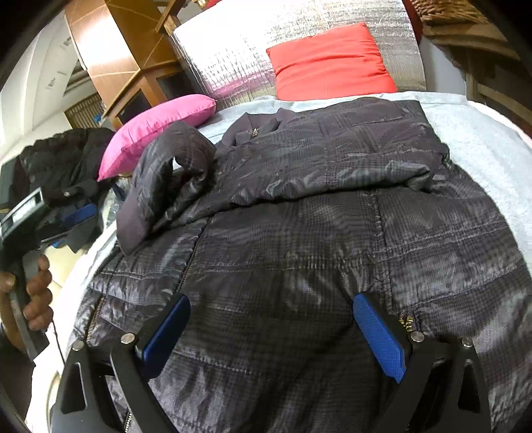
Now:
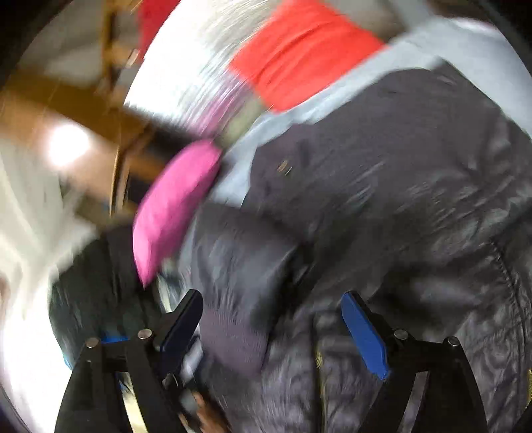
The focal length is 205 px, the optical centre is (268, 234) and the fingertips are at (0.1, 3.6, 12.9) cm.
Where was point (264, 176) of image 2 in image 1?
[237, 133]
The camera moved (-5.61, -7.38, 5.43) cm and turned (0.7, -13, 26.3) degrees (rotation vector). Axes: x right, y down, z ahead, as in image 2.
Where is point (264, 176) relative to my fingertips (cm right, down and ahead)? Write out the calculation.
Match in image 1: (237, 133)
Lens distortion: too large to triangulate
Estimated depth ≈ 34.9 cm
Right of the camera = (x - centre x) * depth / focal length = (264 - 268) * 34.9 / 205 = -0.7 cm
Down from the camera = (y - centre y) * depth / focal length = (176 - 234) * 34.9 / 205 = -9.9 cm
From the fingertips = (right, down, depth) - fingertips = (-0.7, -9.9, 34.9) - (0.1, 3.6, 12.9) = (-0.8, -13.5, 22.0) cm
Would closing now pinch that exact spot? no
